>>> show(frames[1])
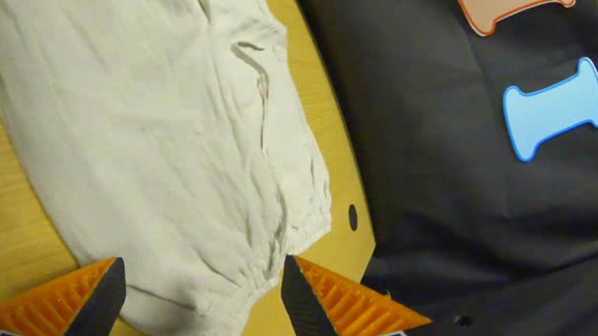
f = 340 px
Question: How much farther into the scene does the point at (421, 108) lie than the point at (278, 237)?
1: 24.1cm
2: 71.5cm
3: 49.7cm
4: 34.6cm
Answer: 4

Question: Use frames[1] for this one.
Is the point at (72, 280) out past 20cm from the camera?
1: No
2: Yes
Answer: 1

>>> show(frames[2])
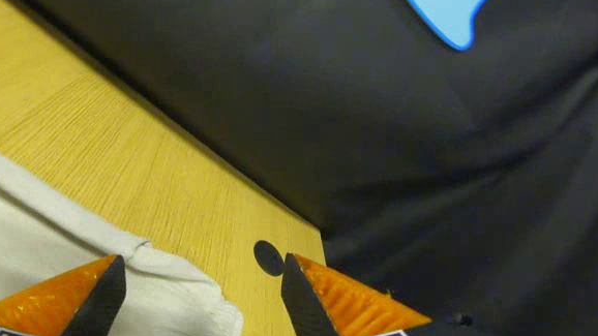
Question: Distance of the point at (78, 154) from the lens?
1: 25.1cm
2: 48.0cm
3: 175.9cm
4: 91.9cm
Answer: 1

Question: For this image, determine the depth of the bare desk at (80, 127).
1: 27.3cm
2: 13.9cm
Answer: 1

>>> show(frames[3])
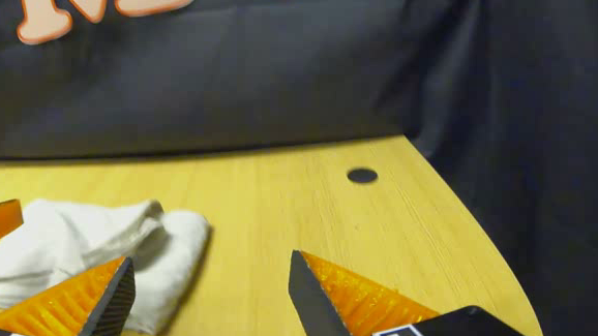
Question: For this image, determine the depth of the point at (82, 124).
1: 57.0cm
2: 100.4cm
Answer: 1

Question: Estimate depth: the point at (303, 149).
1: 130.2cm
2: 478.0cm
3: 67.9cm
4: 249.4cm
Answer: 3

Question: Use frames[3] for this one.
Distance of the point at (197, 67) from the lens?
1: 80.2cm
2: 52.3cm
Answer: 2

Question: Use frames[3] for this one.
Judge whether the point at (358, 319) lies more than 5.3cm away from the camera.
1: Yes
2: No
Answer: 1

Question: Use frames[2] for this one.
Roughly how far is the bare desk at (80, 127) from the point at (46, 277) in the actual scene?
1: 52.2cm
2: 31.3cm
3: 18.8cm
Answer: 3

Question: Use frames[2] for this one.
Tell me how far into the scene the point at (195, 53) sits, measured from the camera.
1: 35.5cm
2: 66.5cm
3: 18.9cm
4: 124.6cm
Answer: 1

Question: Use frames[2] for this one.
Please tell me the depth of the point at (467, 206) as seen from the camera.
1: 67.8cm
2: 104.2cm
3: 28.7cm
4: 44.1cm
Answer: 1

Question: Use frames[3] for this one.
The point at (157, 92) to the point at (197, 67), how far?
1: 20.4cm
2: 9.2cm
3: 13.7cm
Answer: 2

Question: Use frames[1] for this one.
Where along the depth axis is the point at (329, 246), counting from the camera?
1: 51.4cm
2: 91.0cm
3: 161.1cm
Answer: 1

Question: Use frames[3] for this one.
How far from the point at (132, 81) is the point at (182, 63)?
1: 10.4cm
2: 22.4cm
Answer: 1

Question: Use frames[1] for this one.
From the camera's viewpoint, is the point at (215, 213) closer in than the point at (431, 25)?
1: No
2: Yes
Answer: 2

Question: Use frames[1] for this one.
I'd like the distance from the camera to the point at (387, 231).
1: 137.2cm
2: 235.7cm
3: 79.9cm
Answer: 3

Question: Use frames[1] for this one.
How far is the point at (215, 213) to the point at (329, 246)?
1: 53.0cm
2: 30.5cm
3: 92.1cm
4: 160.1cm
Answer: 2

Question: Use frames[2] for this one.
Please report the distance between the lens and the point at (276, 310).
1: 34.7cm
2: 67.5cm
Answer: 1

